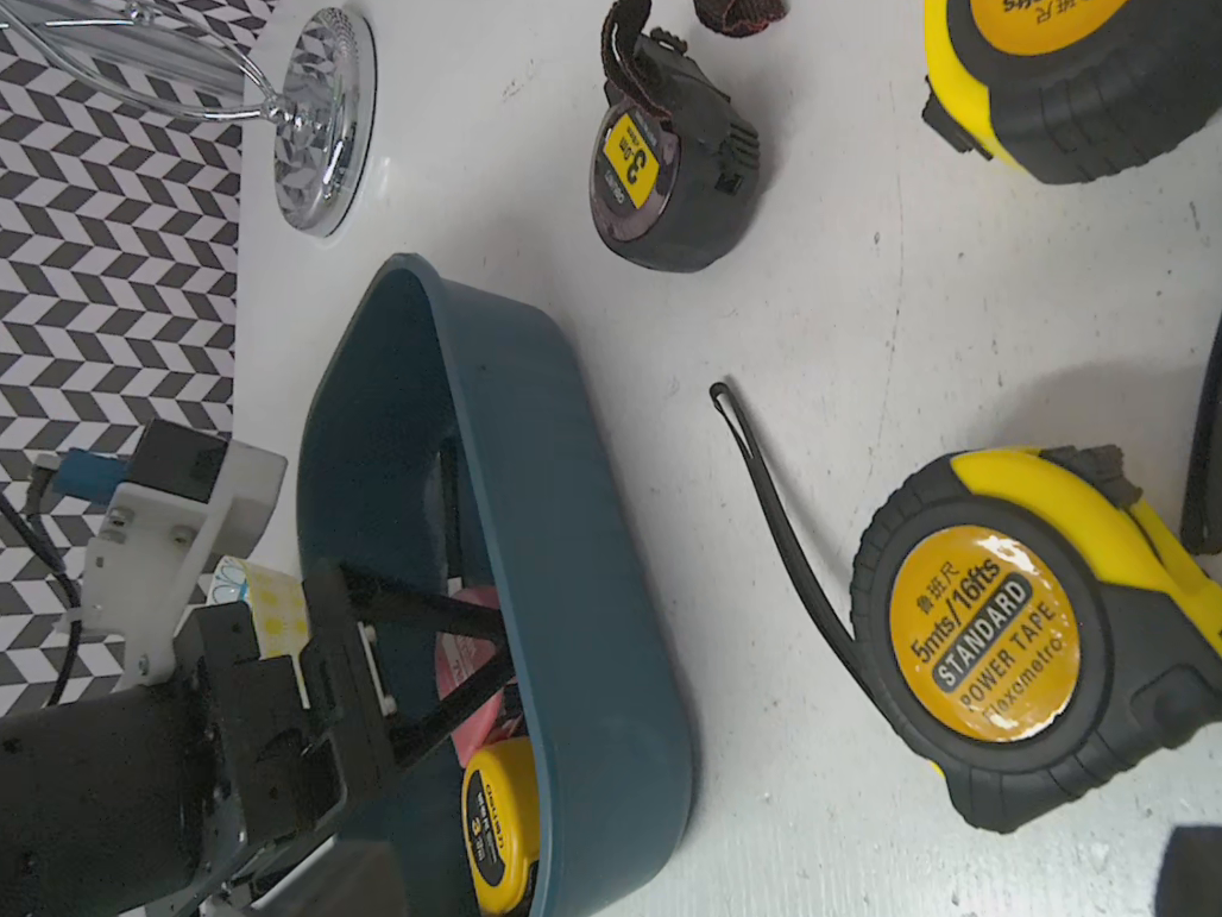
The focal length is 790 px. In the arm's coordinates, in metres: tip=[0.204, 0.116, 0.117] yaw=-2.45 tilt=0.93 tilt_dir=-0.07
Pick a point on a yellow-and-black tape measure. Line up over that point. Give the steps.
Yellow-and-black tape measure: pixel (1045, 638)
Where the gripper would land: (1033, 739)
Error right in the picture ≈ 0.003 m
Error up in the picture ≈ 0.018 m
Picture right, in the arm's axes = (cos(yaw), sin(yaw)) = (cos(-2.45), sin(-2.45)) = (-0.770, -0.638)
Picture up, in the arm's axes = (-sin(yaw), cos(yaw)) = (0.638, -0.770)
Move = error right × picture right + error up × picture up = 0.003 × (-0.770, -0.638) + 0.018 × (0.638, -0.770) = (0.009, -0.016) m
New position = tip + move = (0.204, 0.116) + (0.009, -0.016) = (0.213, 0.100) m
Length of the move = √(0.009² + (-0.016)²) = 0.018 m
Lined up before moving (within 0.02 m)? 0.018 < 0.02, so yes
